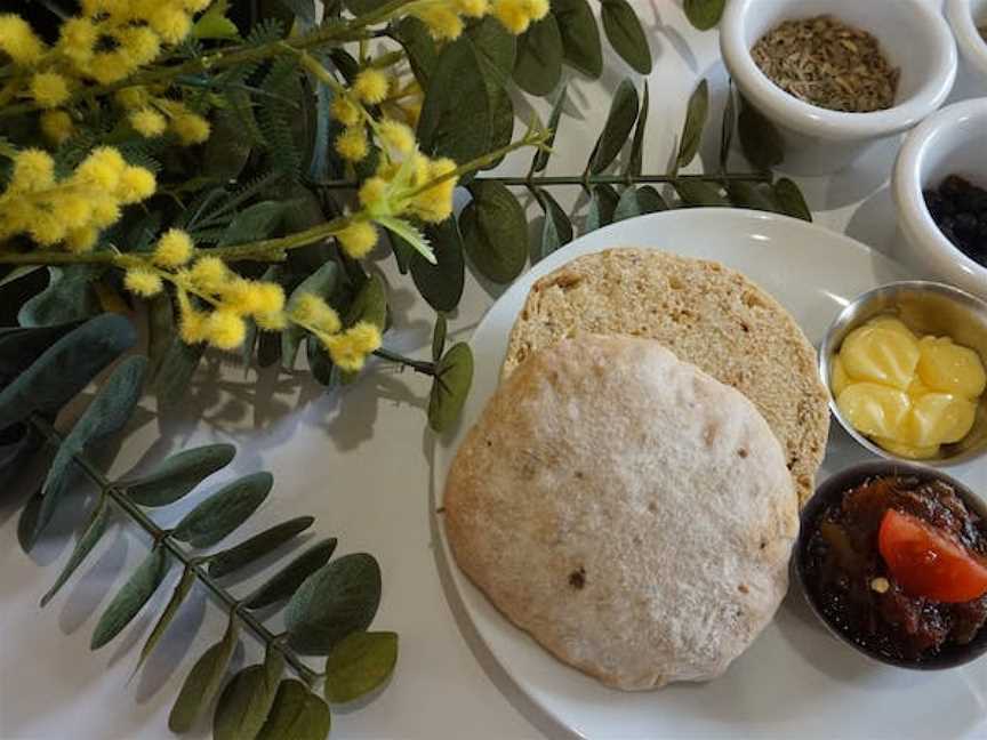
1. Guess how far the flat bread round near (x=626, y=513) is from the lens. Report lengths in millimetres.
Approximately 496 mm.
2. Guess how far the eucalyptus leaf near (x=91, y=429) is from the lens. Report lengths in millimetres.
Approximately 499 mm.
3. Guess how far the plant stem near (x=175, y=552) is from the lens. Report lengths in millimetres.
Approximately 506 mm.
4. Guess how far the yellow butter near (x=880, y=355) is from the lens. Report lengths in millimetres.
Approximately 558 mm.
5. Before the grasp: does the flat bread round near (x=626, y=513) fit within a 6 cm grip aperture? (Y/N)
N.
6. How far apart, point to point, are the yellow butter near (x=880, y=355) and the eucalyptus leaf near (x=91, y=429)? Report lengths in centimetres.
Roughly 26.5 cm.
